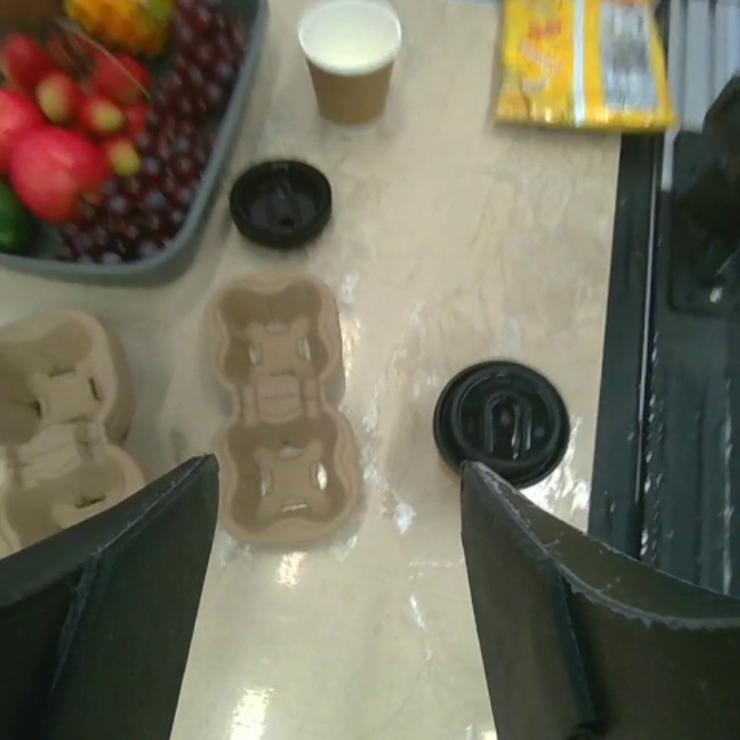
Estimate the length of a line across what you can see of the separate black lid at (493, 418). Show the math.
Actual size ≈ 8.7 cm
Opposite edges: (436, 404), (568, 437)
Apparent size = sqrt((568 - 436)^2 + (437 - 404)^2) = 136 px
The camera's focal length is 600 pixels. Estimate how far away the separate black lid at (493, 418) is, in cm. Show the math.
Distance from the camera = focal length * actual size / apparent size = 600 * 8.7 / 136 = 38.4 cm
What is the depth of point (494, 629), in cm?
10.8
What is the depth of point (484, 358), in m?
0.51
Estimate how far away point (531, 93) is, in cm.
57.9
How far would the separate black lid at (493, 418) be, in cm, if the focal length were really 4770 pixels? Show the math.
Distance from the camera = focal length * actual size / apparent size = 4770 * 8.7 / 136 = 305.1 cm
